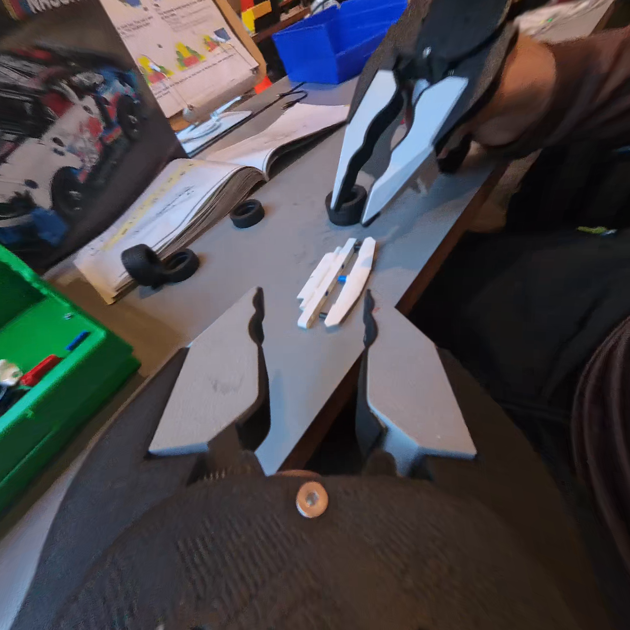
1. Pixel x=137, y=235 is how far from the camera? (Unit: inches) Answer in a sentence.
The distance from the camera to pixel x=137, y=235 is 14 in.
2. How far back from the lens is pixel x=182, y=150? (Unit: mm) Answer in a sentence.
The depth of pixel x=182, y=150 is 484 mm.
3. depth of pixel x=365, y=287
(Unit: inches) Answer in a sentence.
The camera sees pixel x=365, y=287 at a depth of 9 in.
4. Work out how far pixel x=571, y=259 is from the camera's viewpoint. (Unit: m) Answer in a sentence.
The depth of pixel x=571, y=259 is 0.26 m.
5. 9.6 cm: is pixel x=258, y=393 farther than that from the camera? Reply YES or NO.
NO
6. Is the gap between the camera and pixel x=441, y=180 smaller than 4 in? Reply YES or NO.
NO
